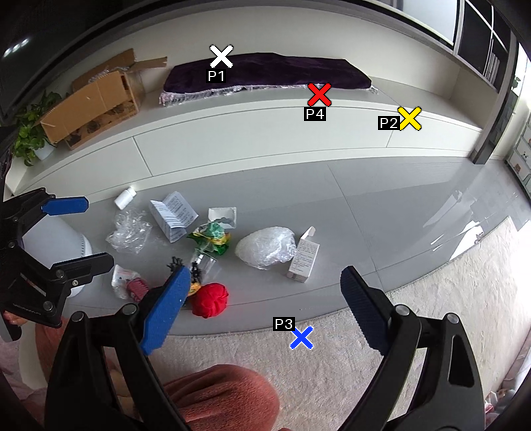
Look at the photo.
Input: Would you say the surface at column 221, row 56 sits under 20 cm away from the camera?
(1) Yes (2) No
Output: 2
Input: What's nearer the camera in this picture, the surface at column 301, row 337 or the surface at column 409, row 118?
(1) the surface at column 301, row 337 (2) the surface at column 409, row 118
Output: 1
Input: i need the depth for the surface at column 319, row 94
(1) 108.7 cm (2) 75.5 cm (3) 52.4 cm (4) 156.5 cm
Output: 3
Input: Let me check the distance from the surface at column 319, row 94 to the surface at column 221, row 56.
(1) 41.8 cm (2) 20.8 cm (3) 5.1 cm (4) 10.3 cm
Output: 1
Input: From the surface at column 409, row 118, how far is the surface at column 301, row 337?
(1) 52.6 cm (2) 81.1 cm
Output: 2
